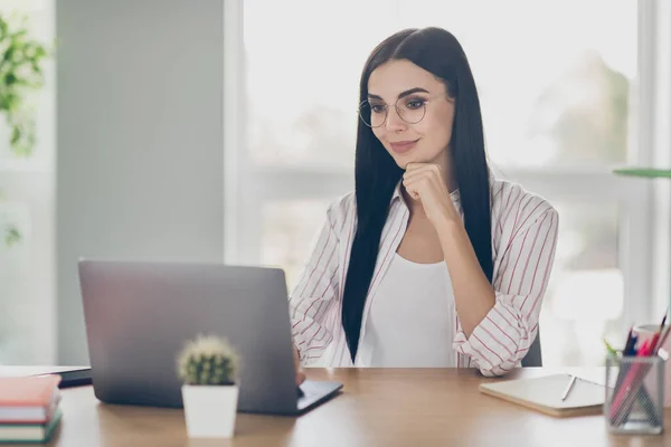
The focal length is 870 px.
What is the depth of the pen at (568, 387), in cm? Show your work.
Edges: (575, 375), (562, 401)
True size parallel to the image plane ≈ 4.9 cm
Size in the image = √((575 - 562)² + (401 - 375)²) = 29 px
Distance from the camera = focal length · true size / size in the image = 870 · 4.9 / 29 = 147.0 cm
